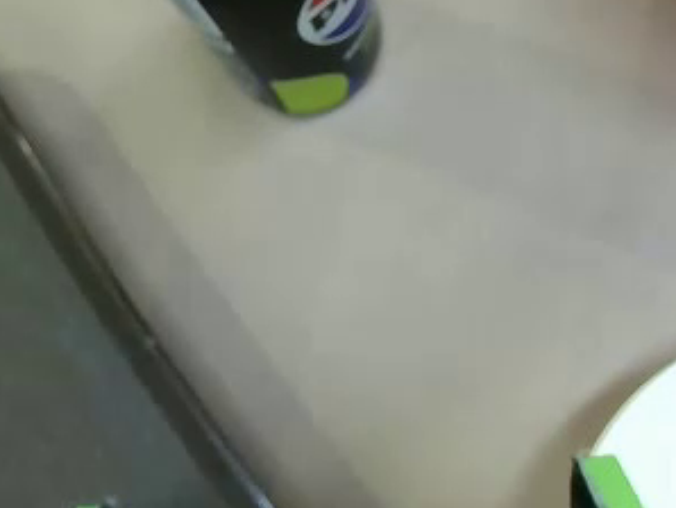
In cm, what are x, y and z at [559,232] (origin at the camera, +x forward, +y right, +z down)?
(24.9, 6.9, -0.6)

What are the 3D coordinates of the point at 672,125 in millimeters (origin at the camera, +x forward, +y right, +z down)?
(255, 111, -41)

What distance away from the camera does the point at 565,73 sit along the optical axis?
0.26 m

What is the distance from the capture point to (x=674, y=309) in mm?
246

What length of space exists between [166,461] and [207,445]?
0.02m

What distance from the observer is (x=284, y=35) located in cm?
20.0

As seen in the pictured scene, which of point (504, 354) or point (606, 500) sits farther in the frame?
point (504, 354)

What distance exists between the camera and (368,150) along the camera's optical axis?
25.3 centimetres

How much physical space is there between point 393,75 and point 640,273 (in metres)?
0.10

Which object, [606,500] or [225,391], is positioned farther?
[225,391]

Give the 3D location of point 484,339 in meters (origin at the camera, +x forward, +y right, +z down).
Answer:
(0.244, 0.044, 0.026)

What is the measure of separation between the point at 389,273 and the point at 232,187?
0.06m

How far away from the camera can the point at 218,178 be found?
0.25 meters

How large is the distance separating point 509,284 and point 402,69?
76 mm

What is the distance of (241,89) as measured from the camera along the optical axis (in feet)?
0.83

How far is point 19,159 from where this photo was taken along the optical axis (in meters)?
0.24

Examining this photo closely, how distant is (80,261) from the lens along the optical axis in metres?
0.24

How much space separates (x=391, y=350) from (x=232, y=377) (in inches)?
1.88

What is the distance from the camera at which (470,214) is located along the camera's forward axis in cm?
25.0

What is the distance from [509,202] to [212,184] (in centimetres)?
9.2

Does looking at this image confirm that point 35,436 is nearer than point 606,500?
No
